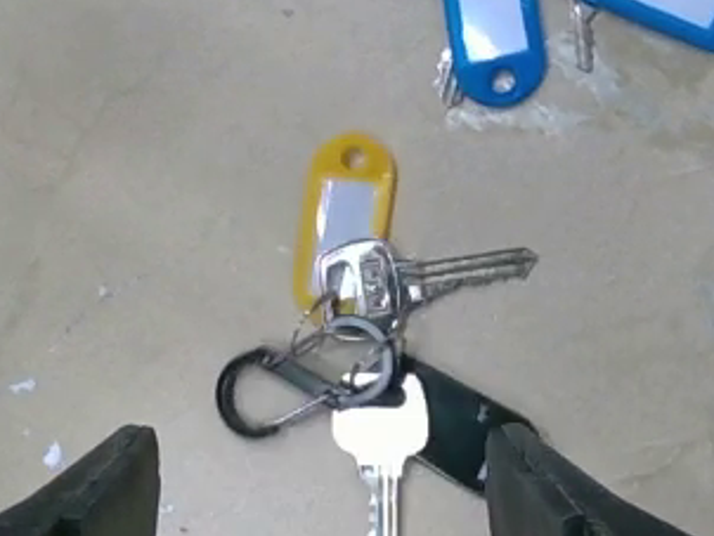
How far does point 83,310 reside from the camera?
0.841 ft

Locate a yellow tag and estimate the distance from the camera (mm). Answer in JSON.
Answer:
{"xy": [353, 204], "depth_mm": 239}

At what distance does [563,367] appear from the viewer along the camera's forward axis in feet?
0.723

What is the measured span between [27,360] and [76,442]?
0.093 ft

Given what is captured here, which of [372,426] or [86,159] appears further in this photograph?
[86,159]

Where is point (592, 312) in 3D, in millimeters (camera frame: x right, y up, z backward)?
(55, -11, -220)

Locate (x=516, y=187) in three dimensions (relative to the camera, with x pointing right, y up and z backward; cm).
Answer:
(3.9, 1.9, -22.9)

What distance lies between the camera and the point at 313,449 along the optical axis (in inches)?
9.21

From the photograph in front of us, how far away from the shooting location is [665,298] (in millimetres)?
216

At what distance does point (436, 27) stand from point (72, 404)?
0.460 feet

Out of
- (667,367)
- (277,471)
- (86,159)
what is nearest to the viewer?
(667,367)

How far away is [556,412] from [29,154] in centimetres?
16.4

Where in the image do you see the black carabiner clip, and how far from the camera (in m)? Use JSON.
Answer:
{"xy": [265, 395], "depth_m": 0.239}

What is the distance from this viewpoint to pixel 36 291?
0.261m

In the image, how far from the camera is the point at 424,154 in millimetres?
236

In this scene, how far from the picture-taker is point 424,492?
0.739 ft

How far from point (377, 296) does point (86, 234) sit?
0.282 feet

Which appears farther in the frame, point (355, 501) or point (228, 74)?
point (228, 74)

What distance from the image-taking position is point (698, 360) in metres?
0.213
